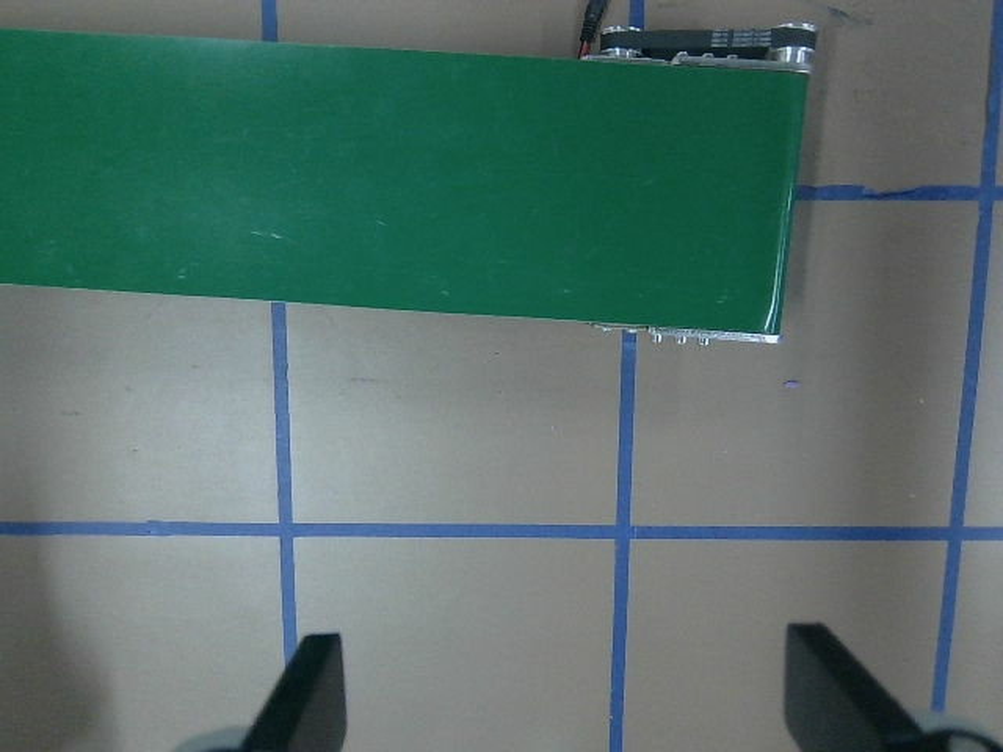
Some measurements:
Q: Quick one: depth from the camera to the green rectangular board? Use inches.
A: 16.8 inches.
